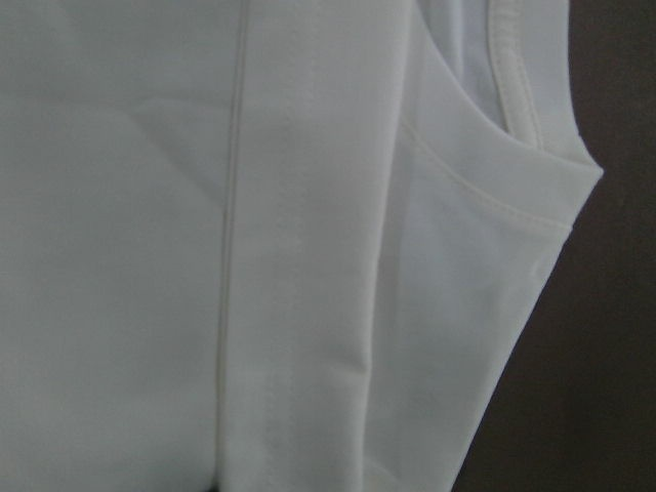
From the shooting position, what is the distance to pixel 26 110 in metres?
0.124

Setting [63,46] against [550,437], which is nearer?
[63,46]

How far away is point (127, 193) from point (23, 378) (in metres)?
0.057

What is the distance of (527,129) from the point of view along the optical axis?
15.8 cm

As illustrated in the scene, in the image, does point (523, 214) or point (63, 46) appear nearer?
point (63, 46)

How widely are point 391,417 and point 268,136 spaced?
9.7 centimetres

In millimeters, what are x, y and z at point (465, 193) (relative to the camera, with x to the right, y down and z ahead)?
(44, -17, 154)

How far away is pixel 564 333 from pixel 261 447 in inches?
4.36

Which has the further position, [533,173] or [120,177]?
[533,173]

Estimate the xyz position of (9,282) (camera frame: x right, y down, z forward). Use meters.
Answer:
(-0.085, 0.010, 0.125)

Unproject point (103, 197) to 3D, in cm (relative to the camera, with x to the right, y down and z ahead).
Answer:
(-6.2, -1.3, 13.0)

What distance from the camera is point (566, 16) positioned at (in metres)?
0.160

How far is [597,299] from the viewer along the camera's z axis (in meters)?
0.170

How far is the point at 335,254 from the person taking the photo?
0.145 meters

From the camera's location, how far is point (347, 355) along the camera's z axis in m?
0.148

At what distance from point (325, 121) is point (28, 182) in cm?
8.3

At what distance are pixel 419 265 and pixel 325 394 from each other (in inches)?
1.97

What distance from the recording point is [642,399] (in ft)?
0.581

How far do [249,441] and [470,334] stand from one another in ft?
0.258

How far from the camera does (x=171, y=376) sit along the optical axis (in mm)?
136

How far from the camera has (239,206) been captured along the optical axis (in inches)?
5.42
